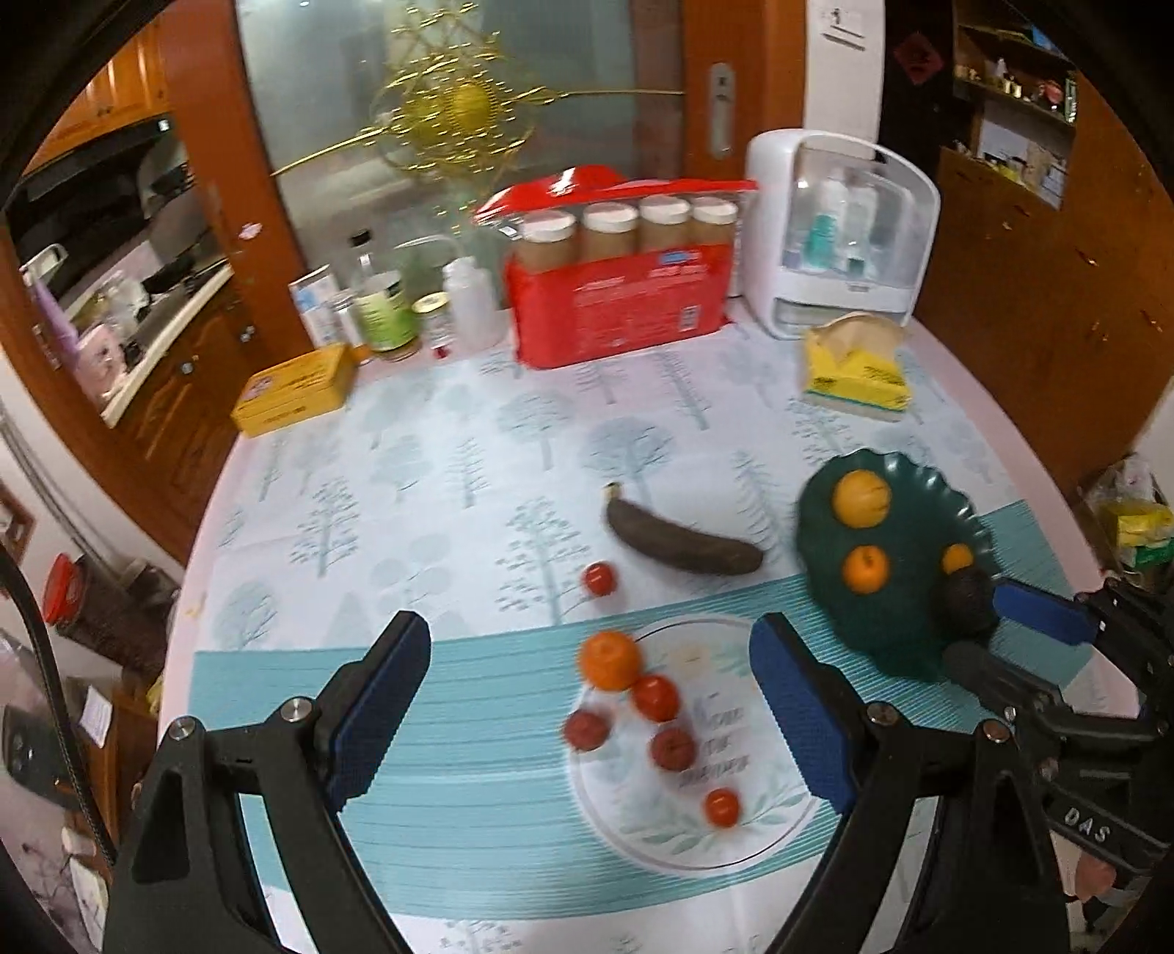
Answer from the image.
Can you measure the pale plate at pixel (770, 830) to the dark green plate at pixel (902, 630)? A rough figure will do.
0.19 meters
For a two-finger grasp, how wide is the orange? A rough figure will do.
0.04 meters
